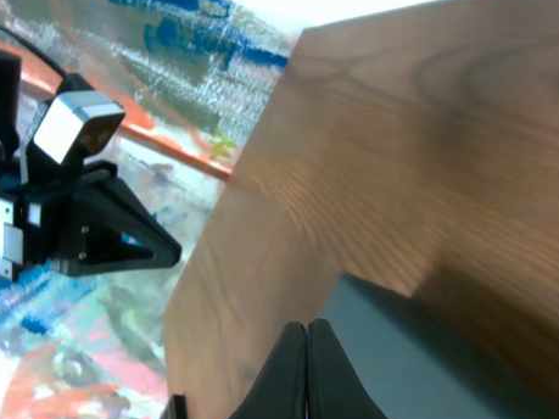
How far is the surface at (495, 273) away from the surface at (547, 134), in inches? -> 4.6 inches
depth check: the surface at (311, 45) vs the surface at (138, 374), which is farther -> the surface at (138, 374)
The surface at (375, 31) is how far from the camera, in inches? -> 23.7 inches
